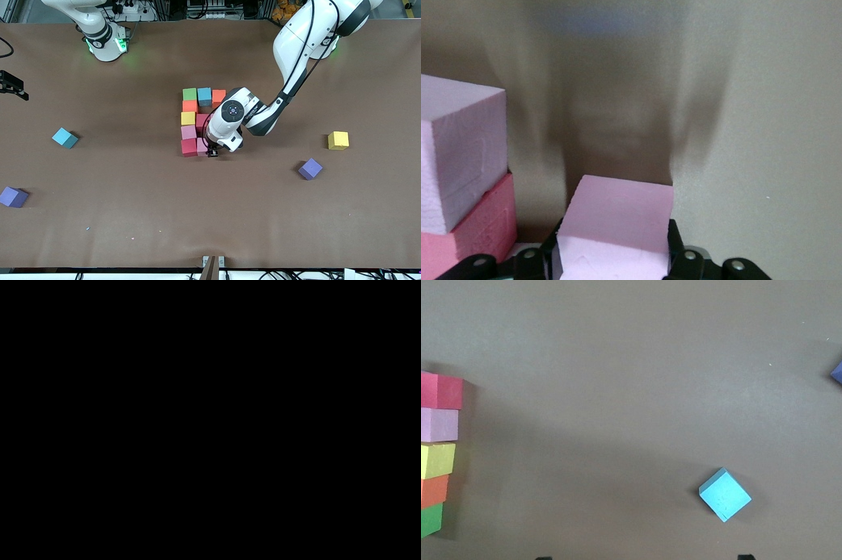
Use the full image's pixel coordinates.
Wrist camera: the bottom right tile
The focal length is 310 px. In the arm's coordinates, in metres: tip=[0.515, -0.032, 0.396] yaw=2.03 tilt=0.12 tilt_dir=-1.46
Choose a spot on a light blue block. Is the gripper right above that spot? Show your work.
Light blue block: at (724, 494)
Spot straight below the gripper: (684, 462)
Error right in the picture ≈ 0.067 m
Error up in the picture ≈ -0.044 m
Picture right, in the arm's axes = (cos(yaw), sin(yaw)) = (cos(2.03), sin(2.03)) = (-0.443, 0.896)
Picture up, in the arm's axes = (-sin(yaw), cos(yaw)) = (-0.896, -0.443)
Move = error right × picture right + error up × picture up = 0.067 × (-0.443, 0.896) + (-0.044) × (-0.896, -0.443) = (0.010, 0.080) m
Goal = tip + move = (0.515, -0.032) + (0.010, 0.080) = (0.525, 0.048) m
Distance to move = √(0.010² + 0.080²) = 0.081 m
Lined up (within 0.02 m)? 0.081 ≥ 0.02, so no
